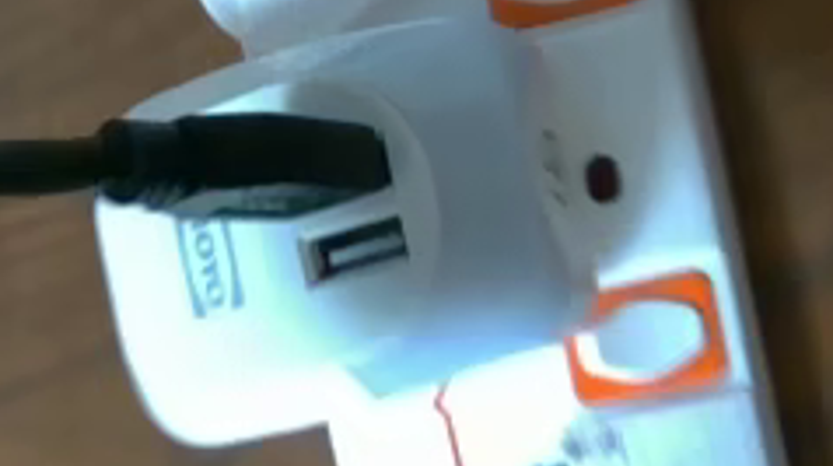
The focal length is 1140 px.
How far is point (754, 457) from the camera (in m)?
0.16
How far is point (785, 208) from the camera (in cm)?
17.3
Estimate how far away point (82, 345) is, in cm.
24.0
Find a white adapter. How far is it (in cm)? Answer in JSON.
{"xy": [299, 317], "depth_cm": 14.7}
